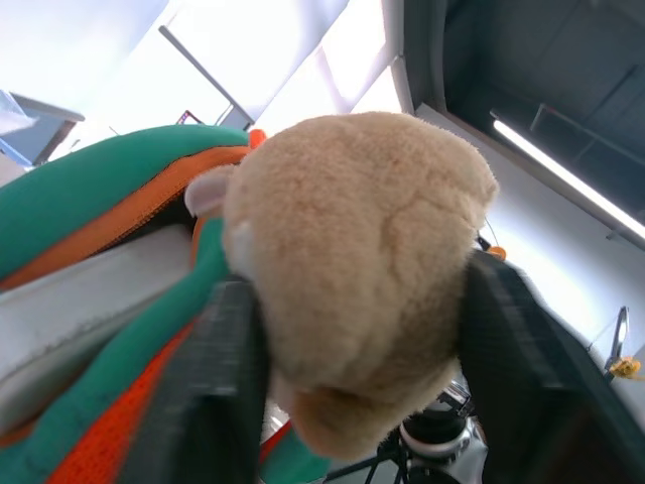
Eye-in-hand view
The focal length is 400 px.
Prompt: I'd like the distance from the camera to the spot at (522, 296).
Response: The depth is 73 mm.

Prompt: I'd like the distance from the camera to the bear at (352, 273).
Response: The depth is 74 mm.

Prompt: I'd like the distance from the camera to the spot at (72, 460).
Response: The depth is 81 mm.

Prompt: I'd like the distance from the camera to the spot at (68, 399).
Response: The depth is 87 mm.

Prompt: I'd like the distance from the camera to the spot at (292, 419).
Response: The depth is 95 mm.

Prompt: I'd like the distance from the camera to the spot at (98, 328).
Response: The depth is 98 mm.

